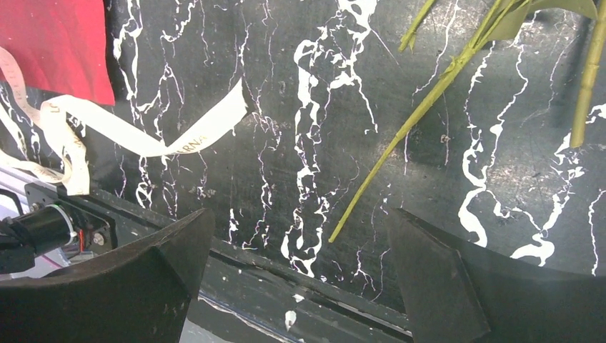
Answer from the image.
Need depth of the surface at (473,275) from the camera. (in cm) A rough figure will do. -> The depth is 7 cm.
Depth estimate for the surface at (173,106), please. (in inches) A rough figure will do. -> 12 in from the camera.
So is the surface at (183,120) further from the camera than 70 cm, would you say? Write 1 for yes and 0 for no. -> 0
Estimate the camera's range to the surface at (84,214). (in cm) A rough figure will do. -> Its depth is about 44 cm.
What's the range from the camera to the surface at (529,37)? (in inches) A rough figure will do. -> Its depth is about 7 in.
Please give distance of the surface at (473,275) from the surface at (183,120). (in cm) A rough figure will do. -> Roughly 30 cm.
